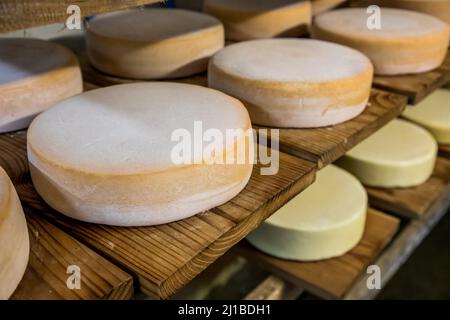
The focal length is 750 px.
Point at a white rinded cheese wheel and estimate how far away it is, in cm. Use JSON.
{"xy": [138, 154], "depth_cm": 97.5}
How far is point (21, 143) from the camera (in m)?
1.167
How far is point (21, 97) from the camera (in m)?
1.170
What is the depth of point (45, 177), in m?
0.995
